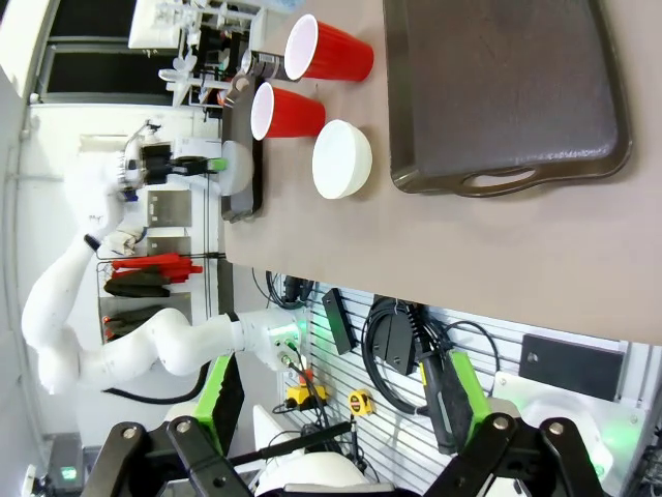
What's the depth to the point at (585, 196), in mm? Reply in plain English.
From the viewpoint of this photo, the point at (585, 196) is 269 millimetres away.
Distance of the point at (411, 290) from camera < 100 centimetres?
yes
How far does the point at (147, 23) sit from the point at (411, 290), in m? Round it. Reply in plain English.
Measured in 3D, the distance from the point at (411, 290) to the point at (147, 23) is 2.85 metres.
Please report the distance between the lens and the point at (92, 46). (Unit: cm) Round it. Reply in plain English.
In camera coordinates, the point at (92, 46) has a depth of 313 centimetres.
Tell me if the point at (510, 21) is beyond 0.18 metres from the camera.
yes
